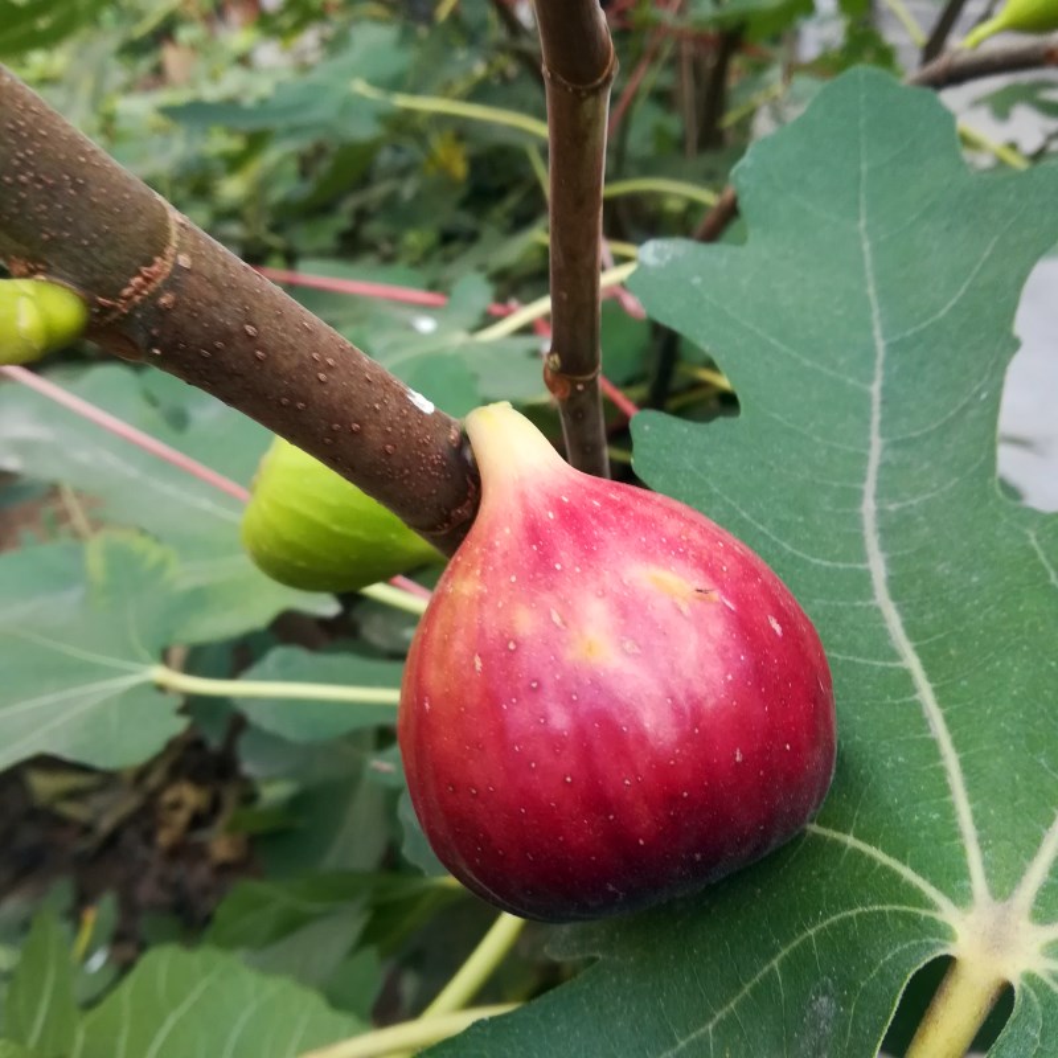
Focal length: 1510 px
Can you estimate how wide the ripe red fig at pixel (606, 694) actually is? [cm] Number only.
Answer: 5
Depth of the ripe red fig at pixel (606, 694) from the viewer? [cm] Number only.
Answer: 17
